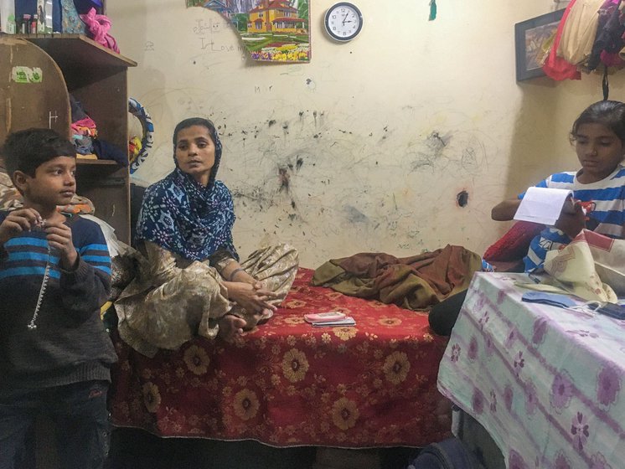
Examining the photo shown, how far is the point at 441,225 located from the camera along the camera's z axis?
8.61ft

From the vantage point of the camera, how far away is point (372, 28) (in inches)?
98.0

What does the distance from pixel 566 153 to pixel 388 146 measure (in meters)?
0.89

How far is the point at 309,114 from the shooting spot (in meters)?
2.55

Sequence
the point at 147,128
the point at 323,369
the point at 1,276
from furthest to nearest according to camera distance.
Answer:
the point at 147,128 > the point at 323,369 > the point at 1,276

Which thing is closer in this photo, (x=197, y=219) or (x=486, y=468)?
(x=486, y=468)

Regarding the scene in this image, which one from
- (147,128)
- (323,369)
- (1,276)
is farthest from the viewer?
(147,128)

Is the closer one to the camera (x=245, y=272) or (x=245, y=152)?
(x=245, y=272)

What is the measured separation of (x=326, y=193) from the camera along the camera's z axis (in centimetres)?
261

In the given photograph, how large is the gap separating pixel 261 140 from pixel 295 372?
1.37m

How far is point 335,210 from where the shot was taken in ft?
8.59

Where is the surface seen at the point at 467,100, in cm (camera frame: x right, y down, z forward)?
(81, -70, 252)

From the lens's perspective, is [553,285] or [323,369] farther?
[323,369]

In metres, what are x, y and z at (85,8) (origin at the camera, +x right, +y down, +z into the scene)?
(-0.93, -0.93, 1.99)

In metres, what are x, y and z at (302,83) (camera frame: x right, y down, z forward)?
(-0.05, -0.79, 2.53)

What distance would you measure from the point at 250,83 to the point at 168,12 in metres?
0.56

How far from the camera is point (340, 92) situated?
2527 millimetres

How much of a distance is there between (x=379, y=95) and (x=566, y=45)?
882 mm

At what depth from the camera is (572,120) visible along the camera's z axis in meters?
2.39

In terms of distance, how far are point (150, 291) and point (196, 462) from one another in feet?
2.07

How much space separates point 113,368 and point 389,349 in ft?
3.13

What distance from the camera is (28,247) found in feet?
3.79

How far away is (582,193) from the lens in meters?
1.39
